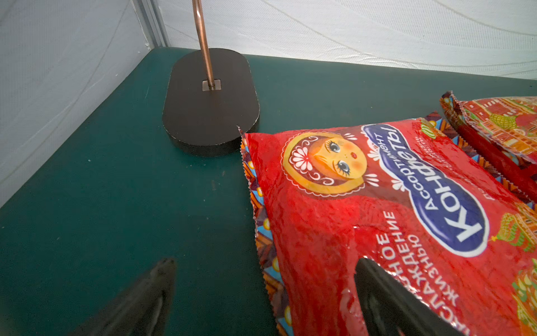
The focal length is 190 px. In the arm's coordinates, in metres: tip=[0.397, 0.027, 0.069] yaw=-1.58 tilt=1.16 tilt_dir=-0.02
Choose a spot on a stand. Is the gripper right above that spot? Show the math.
Stand: pixel (209, 101)
Where the gripper would land: (265, 282)
Gap right in the image ≈ -0.072 m
Gap up in the image ≈ 0.186 m
Image right, in the arm's axes = (cos(yaw), sin(yaw)) = (cos(-1.58), sin(-1.58)) = (-0.009, -1.000)
Image up, in the arm's axes = (-sin(yaw), cos(yaw)) = (1.000, -0.009)
Move = gap right · image right + gap up · image up = -0.072 · (-0.009, -1.000) + 0.186 · (1.000, -0.009) = (0.187, 0.070) m
Goal = tip + move = (0.397, 0.027) + (0.187, 0.070) = (0.584, 0.097) m
Length of the move = √(0.187² + 0.070²) = 0.200 m
Lined up (within 0.02 m)? 0.200 ≥ 0.02, so no
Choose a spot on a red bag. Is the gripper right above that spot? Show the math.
Red bag: pixel (377, 204)
Where the gripper would land: (265, 282)
Gap right in the image ≈ 0.076 m
Gap up in the image ≈ 0.039 m
Image right, in the arm's axes = (cos(yaw), sin(yaw)) = (cos(-1.58), sin(-1.58)) = (-0.009, -1.000)
Image up, in the arm's axes = (-sin(yaw), cos(yaw)) = (1.000, -0.009)
Move = gap right · image right + gap up · image up = 0.076 · (-0.009, -1.000) + 0.039 · (1.000, -0.009) = (0.038, -0.076) m
Goal = tip + move = (0.397, 0.027) + (0.038, -0.076) = (0.435, -0.049) m
Length of the move = √(0.038² + (-0.076)²) = 0.085 m
Lined up (within 0.02 m)? 0.085 ≥ 0.02, so no
